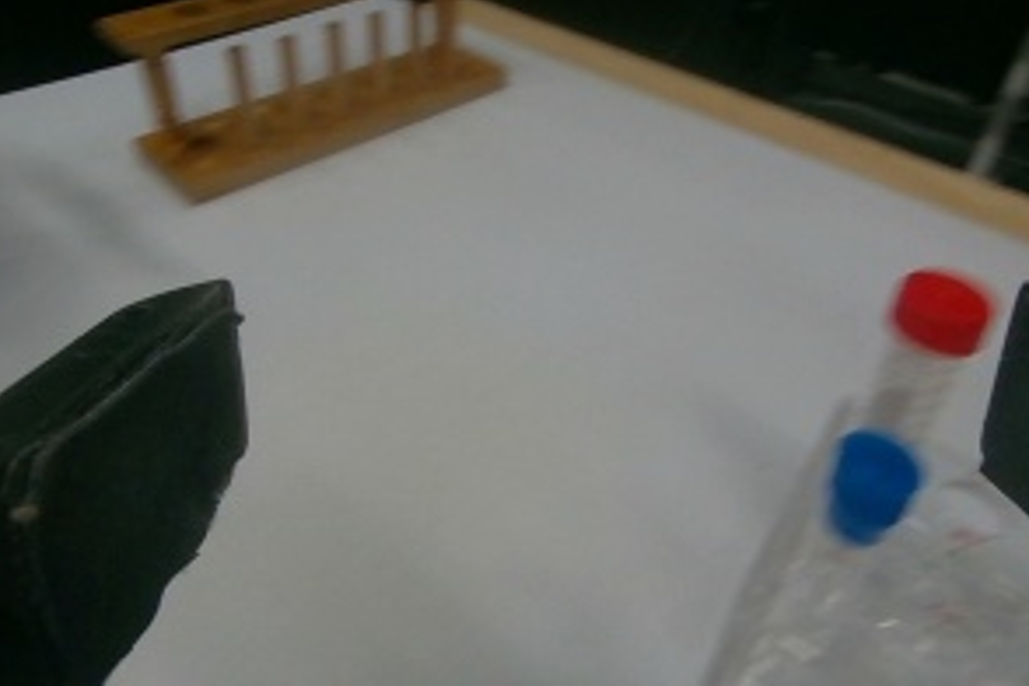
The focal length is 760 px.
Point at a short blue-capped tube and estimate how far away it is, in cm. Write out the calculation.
Location: (876, 470)
Edges: (876, 432), (876, 540)
Apparent size = 540 - 432 = 108 px
Real size ~ 2.1 cm
Depth = focal length * real size / apparent size = 760 * 2.1 / 108 = 14.8 cm
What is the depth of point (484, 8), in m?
0.744
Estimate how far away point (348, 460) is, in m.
0.281
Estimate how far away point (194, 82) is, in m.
0.526
